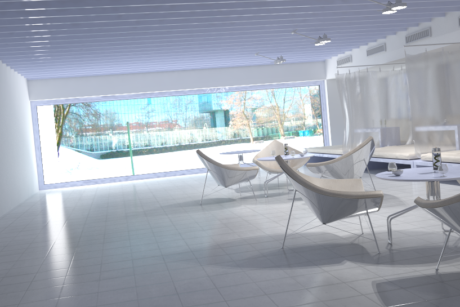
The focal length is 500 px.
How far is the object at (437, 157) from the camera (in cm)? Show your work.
Edge pixels: (436, 147), (437, 170)
Actual size ≈ 17.8 cm
Apparent size = √((437 − 436)² + (170 − 147)²) = 23 px
Depth = focal length × actual size / apparent size = 500 × 17.8 / 23 = 387.0 cm
